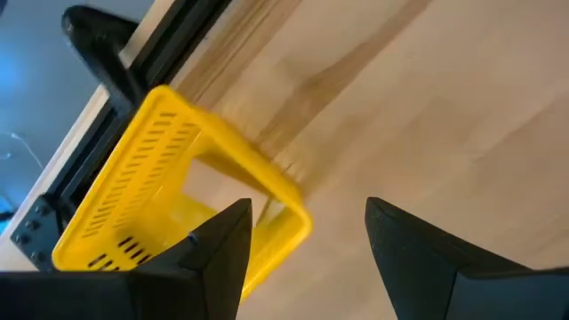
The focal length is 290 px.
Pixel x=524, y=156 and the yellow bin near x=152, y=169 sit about 23.9 cm from each other.
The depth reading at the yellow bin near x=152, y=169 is 20.6 cm.
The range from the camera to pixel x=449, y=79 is 16.9 cm.
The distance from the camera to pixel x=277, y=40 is 18.9 cm.
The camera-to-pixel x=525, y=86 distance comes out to 16.1 cm.
